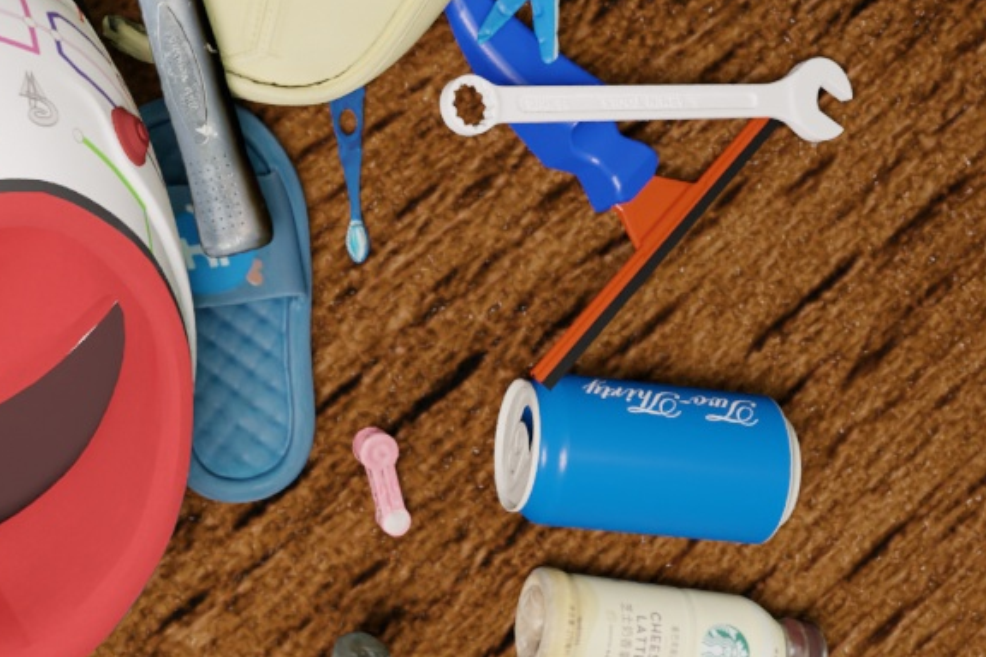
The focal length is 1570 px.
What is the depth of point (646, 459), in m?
0.79
